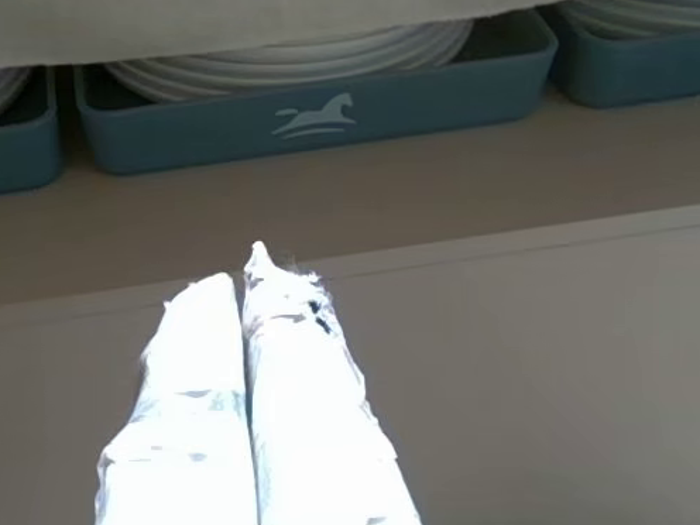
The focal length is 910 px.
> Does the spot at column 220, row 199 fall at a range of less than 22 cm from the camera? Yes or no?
no
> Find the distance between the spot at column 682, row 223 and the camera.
about 49.1 cm
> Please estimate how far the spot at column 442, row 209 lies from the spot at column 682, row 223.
about 11.5 cm
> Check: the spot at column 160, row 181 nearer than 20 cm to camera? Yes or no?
no
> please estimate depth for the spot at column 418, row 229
about 46.7 cm
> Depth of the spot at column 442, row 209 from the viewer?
about 48.1 cm
